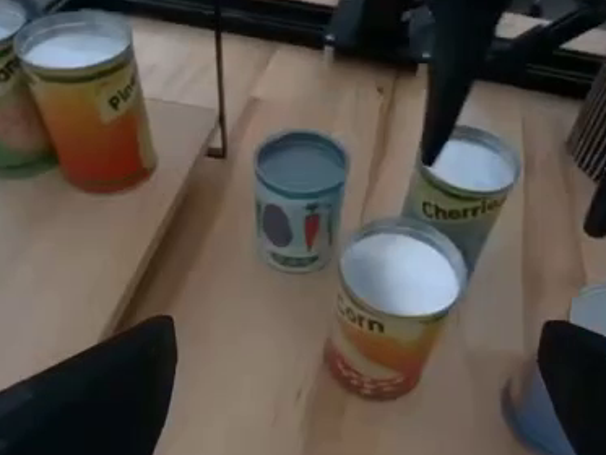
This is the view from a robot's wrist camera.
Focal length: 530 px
Tell me: the spot at pixel (476, 304) or the spot at pixel (190, 62), which is nearer the camera?

The spot at pixel (476, 304)

Farther one, the spot at pixel (415, 433) or the spot at pixel (572, 130)?

The spot at pixel (572, 130)

How far back from the spot at pixel (559, 342) is the spot at pixel (88, 262) along the optical axis?

23.9cm

I need the actual distance from the spot at pixel (190, 62) to the spot at pixel (181, 108), not the on-screen one.

16.2cm

What's the depth to the spot at pixel (181, 108)?

45.5cm

